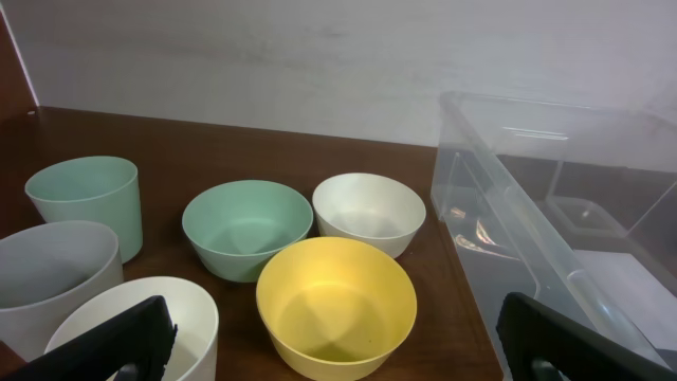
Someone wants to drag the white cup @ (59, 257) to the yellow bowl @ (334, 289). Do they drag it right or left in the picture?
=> right
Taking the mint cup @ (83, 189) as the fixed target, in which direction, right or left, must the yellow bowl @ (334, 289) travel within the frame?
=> left
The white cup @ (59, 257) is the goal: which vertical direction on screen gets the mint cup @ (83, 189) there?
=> down
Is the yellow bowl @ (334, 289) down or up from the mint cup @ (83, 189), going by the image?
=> down
